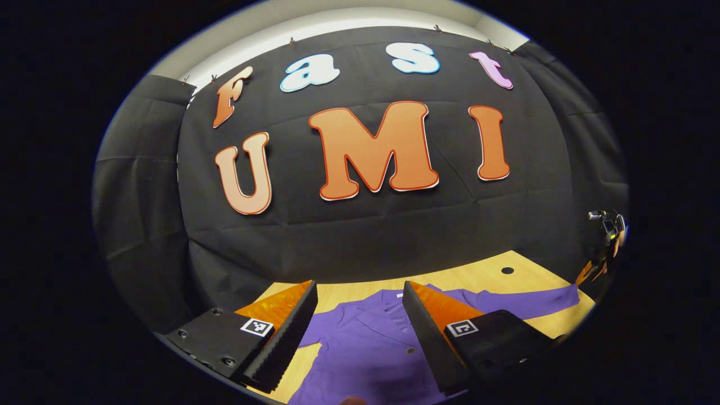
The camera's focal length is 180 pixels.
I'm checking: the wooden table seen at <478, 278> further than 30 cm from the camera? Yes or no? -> Yes.
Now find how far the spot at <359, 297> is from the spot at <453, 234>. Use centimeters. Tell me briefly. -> Estimated: 45.0 cm.
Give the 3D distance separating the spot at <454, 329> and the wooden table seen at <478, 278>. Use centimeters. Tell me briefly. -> Roughly 68.8 cm.
